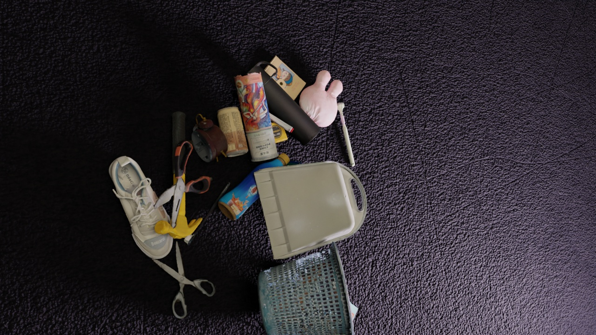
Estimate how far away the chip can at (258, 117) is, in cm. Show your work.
Edges: (246, 74), (265, 160)
Physical size across the line of sight ~ 22.0 cm
Apparent size = sqrt((265 - 246)**2 + (160 - 74)**2) = 88 px
Focal length ~ 430 px
Distance from the camera = focal length * physical size / apparent size = 430 * 22.0 / 88 = 107.5 cm
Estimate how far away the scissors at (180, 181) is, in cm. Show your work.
Edges: (187, 140), (173, 228)
Physical size across the line of sight ~ 19.9 cm
Apparent size = sqrt((187 - 173)**2 + (228 - 140)**2) = 89 px
Distance from the camera = focal length * physical size / apparent size = 430 * 19.9 / 89 = 96.1 cm
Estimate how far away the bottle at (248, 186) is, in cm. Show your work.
Edges: (223, 214), (285, 153)
Physical size across the line of sight ~ 21.7 cm
Apparent size = sqrt((285 - 223)**2 + (214 - 153)**2) = 87 px
Distance from the camera = focal length * physical size / apparent size = 430 * 21.7 / 87 = 107.3 cm
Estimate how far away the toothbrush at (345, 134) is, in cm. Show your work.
Edges: (340, 102), (351, 166)
Physical size across the line of sight ~ 19.1 cm
Apparent size = sqrt((351 - 340)**2 + (166 - 102)**2) = 65 px
Distance from the camera = focal length * physical size / apparent size = 430 * 19.1 / 65 = 126.4 cm
